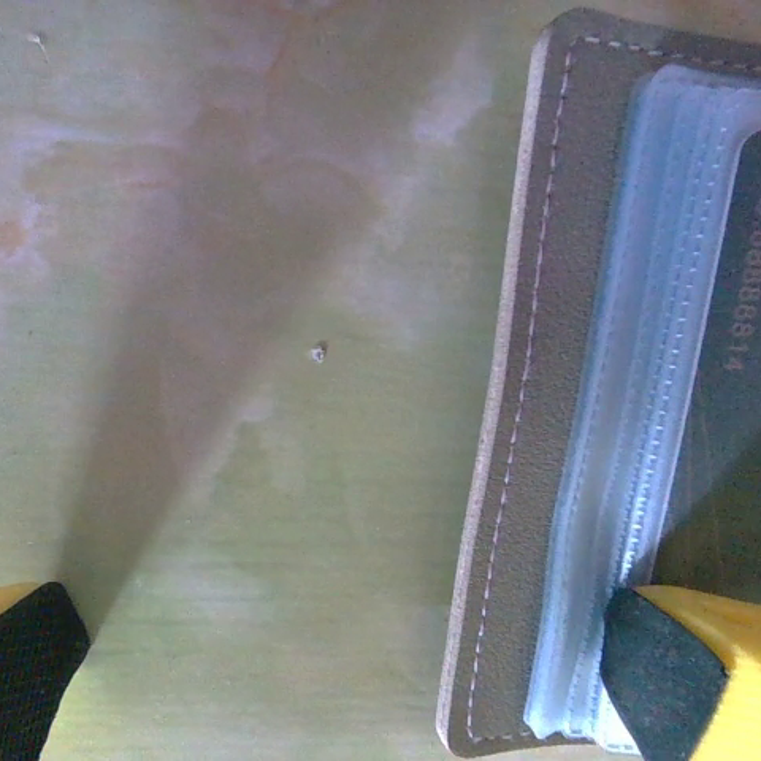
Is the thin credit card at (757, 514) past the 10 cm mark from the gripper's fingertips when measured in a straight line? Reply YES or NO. NO
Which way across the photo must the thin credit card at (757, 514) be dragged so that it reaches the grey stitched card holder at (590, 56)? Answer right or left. left
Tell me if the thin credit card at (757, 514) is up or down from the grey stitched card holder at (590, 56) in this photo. down
